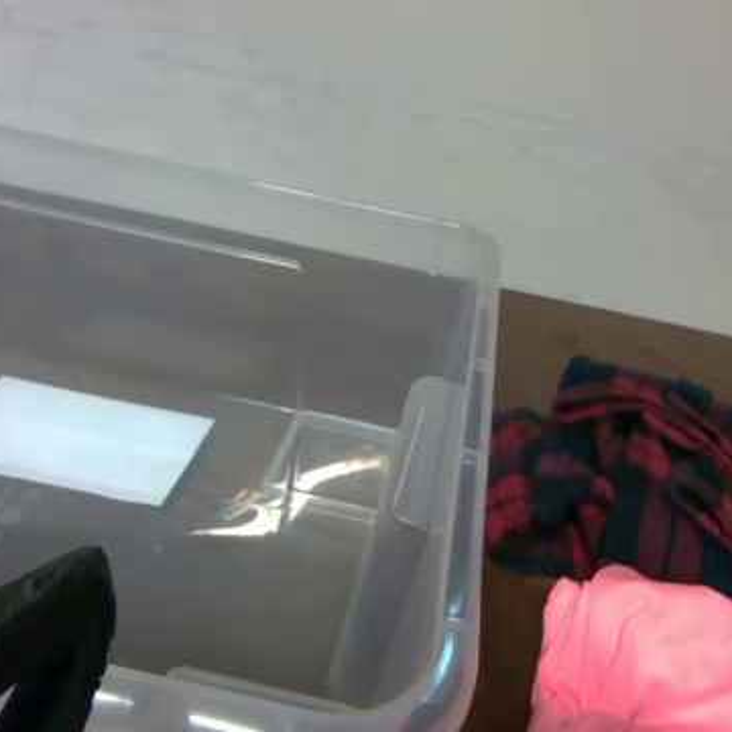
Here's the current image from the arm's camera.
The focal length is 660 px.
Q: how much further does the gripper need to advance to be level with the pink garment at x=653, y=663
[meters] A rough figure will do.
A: Approximately 0.10 m.
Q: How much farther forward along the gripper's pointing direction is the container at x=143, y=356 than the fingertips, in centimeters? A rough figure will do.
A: Approximately 27 cm.
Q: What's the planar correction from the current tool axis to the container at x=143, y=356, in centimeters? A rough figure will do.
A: 17 cm to the left / 8 cm down.
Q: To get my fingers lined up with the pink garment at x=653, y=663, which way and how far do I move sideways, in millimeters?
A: 80 mm to the right.
